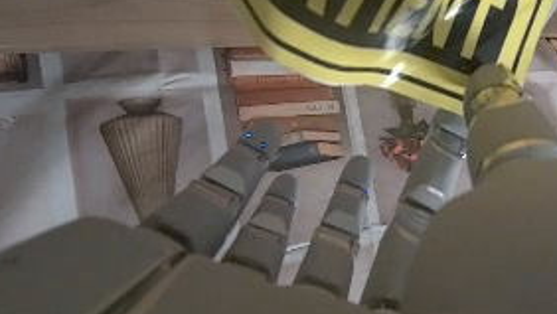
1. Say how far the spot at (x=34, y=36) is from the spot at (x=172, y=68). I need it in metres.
0.122 m.
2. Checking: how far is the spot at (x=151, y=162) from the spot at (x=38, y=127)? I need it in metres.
0.103 m.
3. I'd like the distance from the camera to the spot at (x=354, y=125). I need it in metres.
0.559 m.
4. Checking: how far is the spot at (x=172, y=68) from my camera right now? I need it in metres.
0.520 m.
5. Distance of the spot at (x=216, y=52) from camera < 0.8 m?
Yes.
